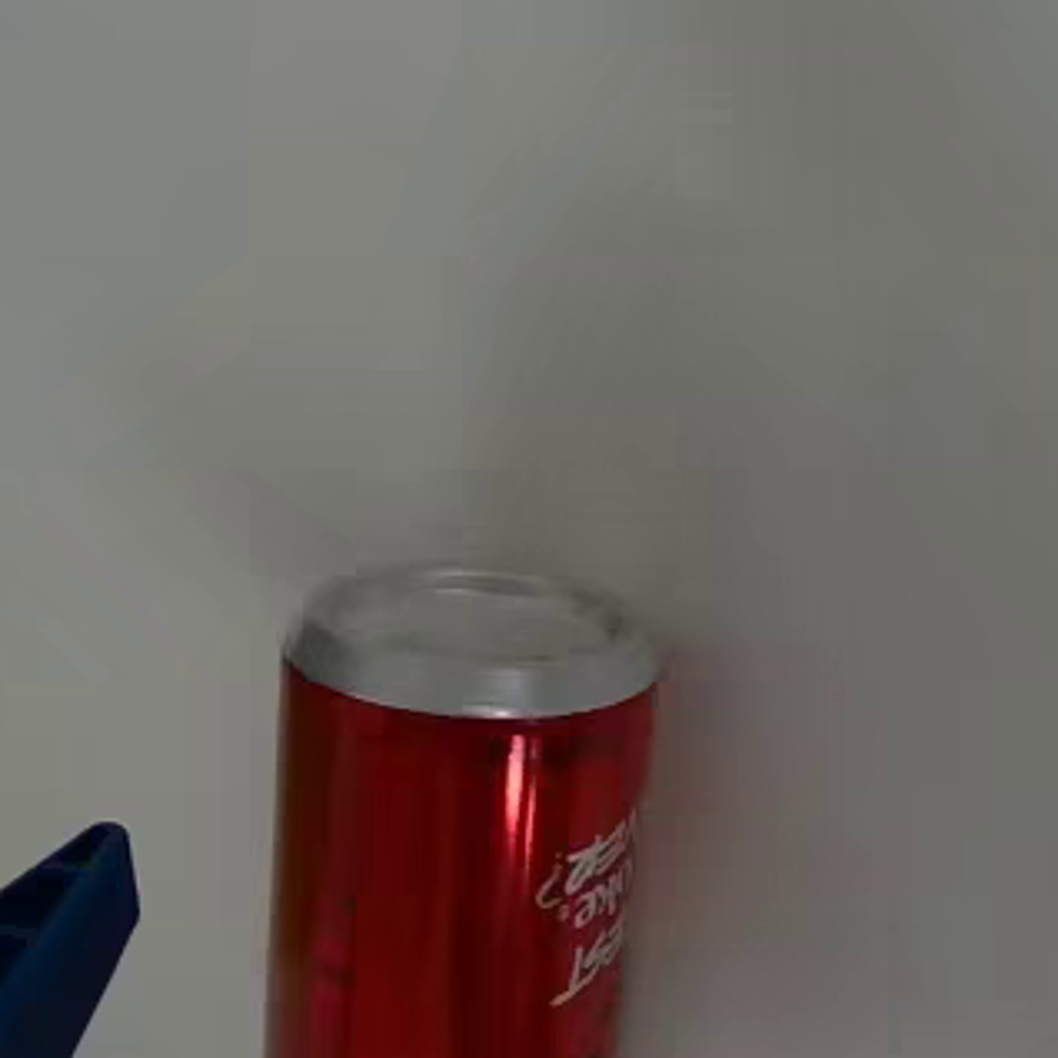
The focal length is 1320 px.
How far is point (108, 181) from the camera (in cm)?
23.5
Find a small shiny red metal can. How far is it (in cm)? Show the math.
Pixel: (460, 969)
Edge pixels: (270, 962), (622, 989)
Apparent size = √((622 − 270)² + (989 − 962)²) = 353 px
Real size ≈ 4.9 cm
Distance from the camera = focal length × real size ÷ apparent size = 1320 × 4.9 ÷ 353 = 18.3 cm
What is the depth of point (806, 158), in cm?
18.0
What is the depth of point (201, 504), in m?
0.23
